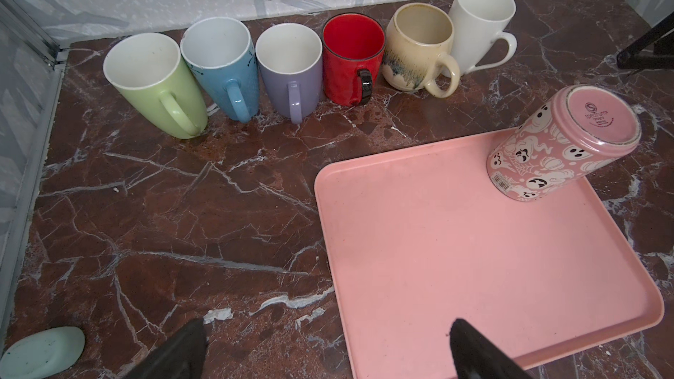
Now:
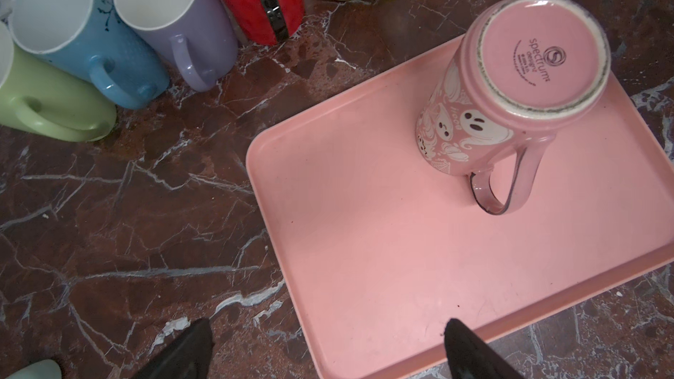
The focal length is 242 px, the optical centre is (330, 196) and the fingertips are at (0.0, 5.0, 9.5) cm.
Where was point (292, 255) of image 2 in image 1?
[340, 268]
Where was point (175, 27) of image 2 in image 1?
[296, 76]
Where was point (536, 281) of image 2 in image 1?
[543, 329]
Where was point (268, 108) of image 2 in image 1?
[335, 148]
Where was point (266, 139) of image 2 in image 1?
[332, 170]
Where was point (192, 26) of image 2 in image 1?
[305, 79]
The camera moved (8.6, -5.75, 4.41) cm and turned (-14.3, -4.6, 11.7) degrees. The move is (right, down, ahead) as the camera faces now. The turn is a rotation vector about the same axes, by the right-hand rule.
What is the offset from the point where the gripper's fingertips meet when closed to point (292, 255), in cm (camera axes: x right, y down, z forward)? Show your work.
Match in image 1: (340, 268)
Lens distortion: small
With the camera's turn undone = (340, 268) rotated by (14.3, 4.6, -11.7) degrees = (367, 201)
Disparity in x = 367 - 292 = 75 px
Pixels from centre = 367 - 330 = 37 px
Depth = (focal length * move right - pixels from centre * move ahead) / disparity = (242 * 8.6 - 37 * 4.41) / 75 = (2081.2 - 163.17) / 75 = 1918.03 / 75 = 25.6 cm
Right of the camera: about -4.0 cm
Down from the camera: about 5.9 cm
Offset = (right, down, depth) - fingertips = (-4.0, 5.9, 25.6) - (0.0, 5.0, 9.5) = (-4.0, 0.9, 16.1) cm
Is that point where the fingertips would close? no
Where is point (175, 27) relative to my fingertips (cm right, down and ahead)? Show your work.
Match in image 1: (296, 76)
Lens distortion: small
With the camera's turn undone = (296, 76) rotated by (14.3, 4.6, -11.7) degrees = (277, 1)
Disparity in x = 277 - 175 = 102 px
Pixels from centre = 277 - 330 = -53 px
Depth = (focal length * move right - pixels from centre * move ahead) / disparity = (242 * 8.6 - (-53) * 4.41) / 102 = (2081.2 - (-233.73)) / 102 = 2314.93 / 102 = 22.7 cm
Right of the camera: about -14.6 cm
Down from the camera: about -14.9 cm
Offset = (right, down, depth) - fingertips = (-14.6, -14.9, 22.7) - (0.0, 5.0, 9.5) = (-14.6, -19.9, 13.2) cm
Is that point where the fingertips would close? no
